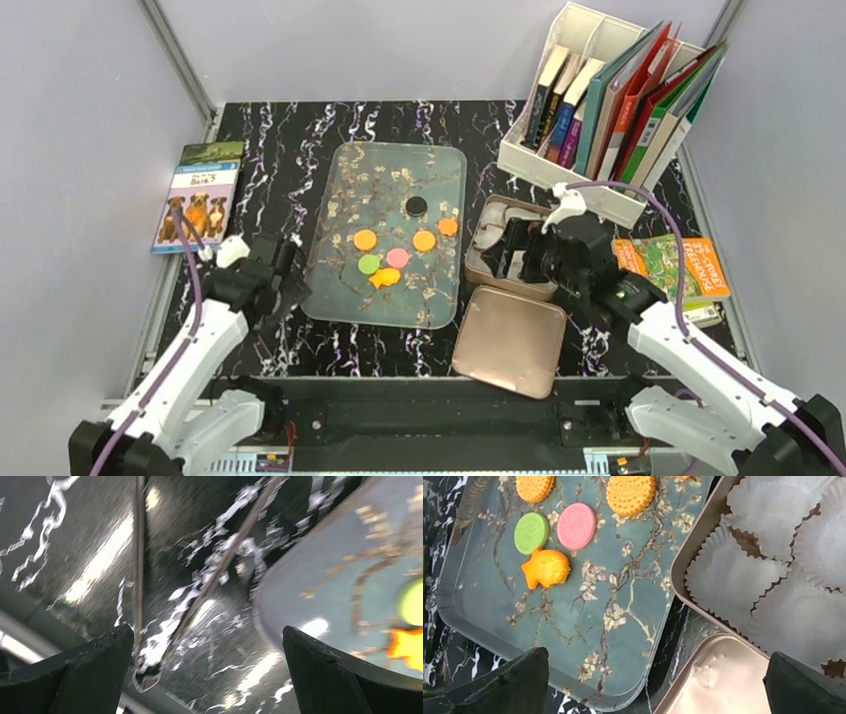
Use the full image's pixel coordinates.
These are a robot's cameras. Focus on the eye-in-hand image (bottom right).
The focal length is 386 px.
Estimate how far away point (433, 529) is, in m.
0.505
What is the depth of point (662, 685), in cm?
32.3
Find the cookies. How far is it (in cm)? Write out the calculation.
Location: (577, 524)
Opposite edges: (564, 547), (588, 505)
Apparent span = √((588 - 564)² + (547 - 505)²) = 48 px
Actual span ≈ 4.6 cm
Depth = focal length · actual span / apparent span = 386 · 4.6 / 48 = 37.0 cm
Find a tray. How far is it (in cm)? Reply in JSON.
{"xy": [595, 631], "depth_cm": 35.5}
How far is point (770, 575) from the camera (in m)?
0.260
